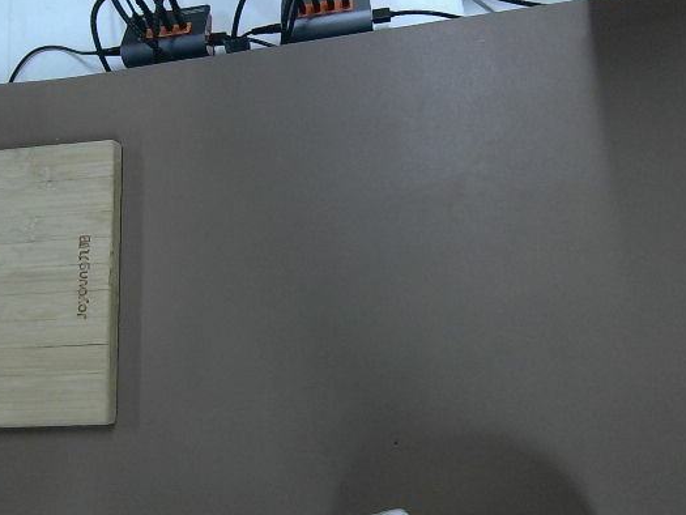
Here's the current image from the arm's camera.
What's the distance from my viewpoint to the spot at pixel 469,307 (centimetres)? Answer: 47.4 cm
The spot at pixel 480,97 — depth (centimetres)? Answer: 49.9 cm
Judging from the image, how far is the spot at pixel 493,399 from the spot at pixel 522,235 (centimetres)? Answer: 12.8 cm
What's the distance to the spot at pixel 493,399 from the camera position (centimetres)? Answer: 46.2 cm
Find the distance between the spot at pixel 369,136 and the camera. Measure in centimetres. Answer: 50.7 cm
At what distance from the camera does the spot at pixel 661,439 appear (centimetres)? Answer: 44.2 cm
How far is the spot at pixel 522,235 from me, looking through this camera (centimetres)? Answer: 47.7 cm
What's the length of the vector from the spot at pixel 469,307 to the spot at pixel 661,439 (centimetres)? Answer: 16.5 cm
